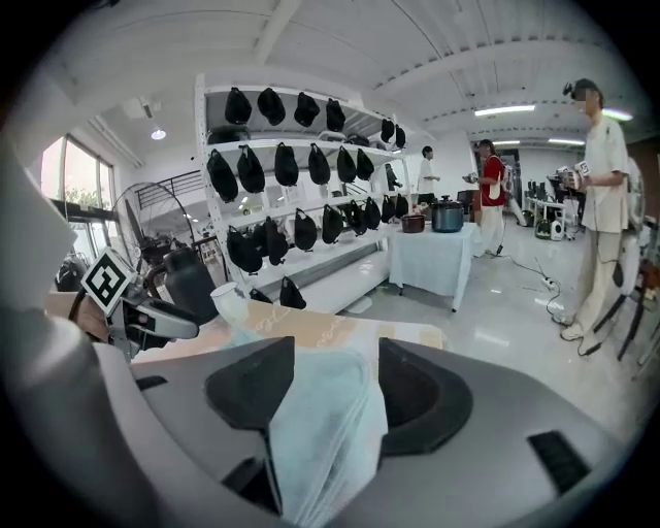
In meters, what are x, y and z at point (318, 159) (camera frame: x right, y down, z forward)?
(-0.097, -0.657, 0.897)

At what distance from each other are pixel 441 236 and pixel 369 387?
1173mm

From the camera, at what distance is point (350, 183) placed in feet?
3.762

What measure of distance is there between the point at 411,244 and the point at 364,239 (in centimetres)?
40.5

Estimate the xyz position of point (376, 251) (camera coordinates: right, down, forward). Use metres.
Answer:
(0.711, -0.159, 2.462)

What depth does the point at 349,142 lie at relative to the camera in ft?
4.326

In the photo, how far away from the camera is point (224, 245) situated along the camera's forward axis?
0.718 m

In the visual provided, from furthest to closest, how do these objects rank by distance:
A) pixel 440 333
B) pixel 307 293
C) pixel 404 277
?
pixel 307 293 → pixel 404 277 → pixel 440 333

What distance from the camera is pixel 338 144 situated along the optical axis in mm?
1026

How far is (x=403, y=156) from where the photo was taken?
5.195 ft

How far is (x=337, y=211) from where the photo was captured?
1043mm

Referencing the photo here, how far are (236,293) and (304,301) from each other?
0.710 meters

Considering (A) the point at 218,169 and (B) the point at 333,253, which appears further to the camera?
(B) the point at 333,253

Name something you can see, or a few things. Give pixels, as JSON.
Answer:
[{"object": "towel", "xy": [325, 434]}]

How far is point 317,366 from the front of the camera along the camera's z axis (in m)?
0.205

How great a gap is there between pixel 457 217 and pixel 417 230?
1.109 ft

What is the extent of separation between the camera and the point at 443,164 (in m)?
3.648

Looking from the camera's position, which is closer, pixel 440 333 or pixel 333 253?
pixel 440 333
